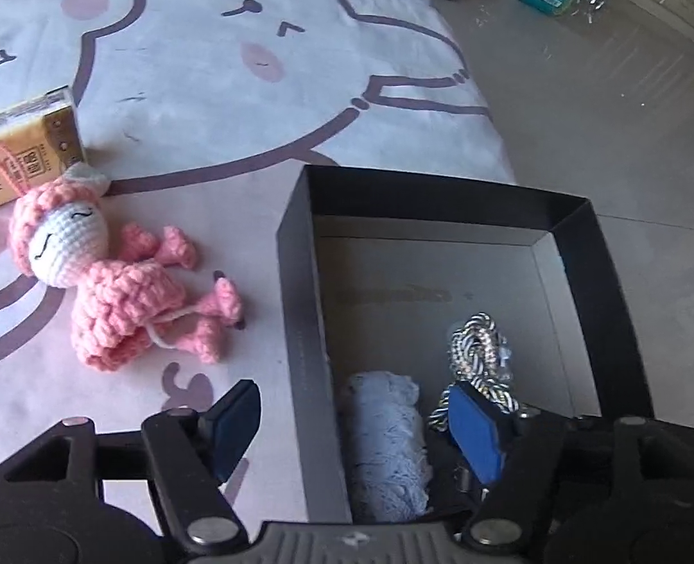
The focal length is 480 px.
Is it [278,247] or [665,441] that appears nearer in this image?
[665,441]

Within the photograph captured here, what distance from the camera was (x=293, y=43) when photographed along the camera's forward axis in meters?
0.366

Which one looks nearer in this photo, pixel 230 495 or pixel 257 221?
pixel 230 495

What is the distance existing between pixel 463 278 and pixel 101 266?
224mm

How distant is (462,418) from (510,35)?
0.926 meters

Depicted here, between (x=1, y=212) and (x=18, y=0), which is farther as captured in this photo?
(x=18, y=0)

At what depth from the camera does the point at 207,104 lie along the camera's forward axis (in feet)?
1.023

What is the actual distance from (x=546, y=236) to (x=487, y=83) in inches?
19.42

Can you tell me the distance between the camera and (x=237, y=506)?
21.9cm

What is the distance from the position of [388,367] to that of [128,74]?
27.6 cm

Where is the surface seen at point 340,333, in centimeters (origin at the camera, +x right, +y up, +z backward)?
(-0.4, -2.9, -27.2)

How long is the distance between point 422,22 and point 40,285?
0.420 m

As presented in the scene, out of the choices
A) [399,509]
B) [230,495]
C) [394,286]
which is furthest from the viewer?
[394,286]

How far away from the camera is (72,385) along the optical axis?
0.706 feet

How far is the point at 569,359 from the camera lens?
1.025 ft

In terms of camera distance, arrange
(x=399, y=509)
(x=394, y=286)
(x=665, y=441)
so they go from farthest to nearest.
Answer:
(x=394, y=286), (x=399, y=509), (x=665, y=441)

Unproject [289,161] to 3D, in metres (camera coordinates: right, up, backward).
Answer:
(-0.039, 0.081, -0.313)

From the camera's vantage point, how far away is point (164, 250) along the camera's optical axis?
0.817 feet

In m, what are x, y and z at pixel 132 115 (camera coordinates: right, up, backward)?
(-0.146, 0.113, -0.290)

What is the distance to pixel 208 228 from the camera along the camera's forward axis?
0.275 meters

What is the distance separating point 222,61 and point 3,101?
17.3 centimetres

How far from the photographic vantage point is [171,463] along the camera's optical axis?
0.256 feet

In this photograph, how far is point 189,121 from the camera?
30.2 centimetres
